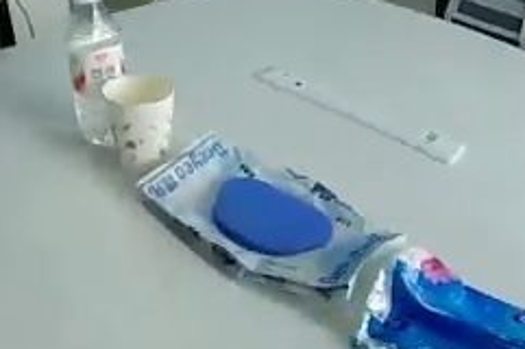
Does the paper cup span more than 0.033 meters in width? Write 1 for yes and 0 for no. 1
Locate the bottle first; is the white power strip on its left or right side in the image? right
What displacement of the paper cup at <147, 129>, in camera-frame left/right, up/down and forward/back, would make it coincide with the bottle at <94, 40>? Report lengths in m. 0.055 to the left, 0.093 up, 0.006 forward
To land on the bottle, should the white power strip move up or down on screen? up
